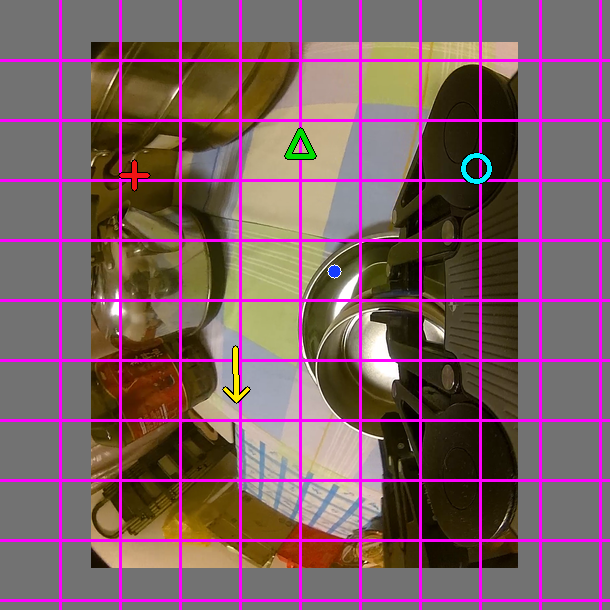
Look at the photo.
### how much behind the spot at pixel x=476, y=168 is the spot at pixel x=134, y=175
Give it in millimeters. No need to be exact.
256 millimeters farther.

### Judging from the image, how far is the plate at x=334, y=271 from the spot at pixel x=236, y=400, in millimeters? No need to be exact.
Looks like 332 millimeters.

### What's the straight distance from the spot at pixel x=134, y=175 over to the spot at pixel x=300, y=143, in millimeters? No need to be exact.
The distance is about 311 millimeters.

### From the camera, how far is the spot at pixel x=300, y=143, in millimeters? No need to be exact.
The camera is 250 millimeters from the spot at pixel x=300, y=143.

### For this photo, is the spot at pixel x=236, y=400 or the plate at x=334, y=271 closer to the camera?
The plate at x=334, y=271.

